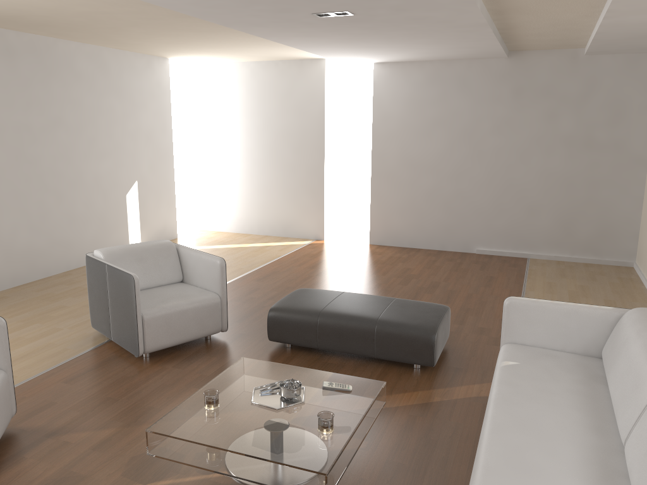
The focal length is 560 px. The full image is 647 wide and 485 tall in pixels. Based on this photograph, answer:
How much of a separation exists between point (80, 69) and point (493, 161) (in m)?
5.15

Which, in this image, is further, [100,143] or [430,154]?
[430,154]

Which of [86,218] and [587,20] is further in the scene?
[86,218]

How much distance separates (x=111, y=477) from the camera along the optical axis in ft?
8.93

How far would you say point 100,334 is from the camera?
4563 millimetres

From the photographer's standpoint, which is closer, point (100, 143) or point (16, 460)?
point (16, 460)

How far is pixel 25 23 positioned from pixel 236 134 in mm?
3662

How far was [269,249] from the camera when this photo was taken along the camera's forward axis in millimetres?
7734

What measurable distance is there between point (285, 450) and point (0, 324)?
1.74 m

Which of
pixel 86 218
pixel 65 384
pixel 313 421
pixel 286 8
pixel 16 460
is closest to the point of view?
pixel 313 421

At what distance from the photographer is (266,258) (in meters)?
7.19

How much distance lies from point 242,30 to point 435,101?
3.21m

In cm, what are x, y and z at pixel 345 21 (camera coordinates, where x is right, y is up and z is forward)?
(18, 180, 456)

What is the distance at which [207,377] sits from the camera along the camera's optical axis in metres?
3.80

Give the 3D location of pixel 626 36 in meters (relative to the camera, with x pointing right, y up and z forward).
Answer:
(2.83, 1.93, 5.23)

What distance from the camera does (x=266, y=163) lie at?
845 cm

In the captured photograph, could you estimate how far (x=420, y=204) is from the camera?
7708 mm

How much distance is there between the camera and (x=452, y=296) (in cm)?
564

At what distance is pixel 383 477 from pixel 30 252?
4.87 meters

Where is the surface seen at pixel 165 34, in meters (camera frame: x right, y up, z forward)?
(-1.63, 2.16, 5.81)

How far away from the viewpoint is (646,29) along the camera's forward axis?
4889 millimetres

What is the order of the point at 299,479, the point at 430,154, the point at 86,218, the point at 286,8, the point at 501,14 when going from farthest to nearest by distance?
the point at 430,154 > the point at 86,218 > the point at 501,14 > the point at 286,8 > the point at 299,479

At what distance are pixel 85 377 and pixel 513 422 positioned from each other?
2767 millimetres
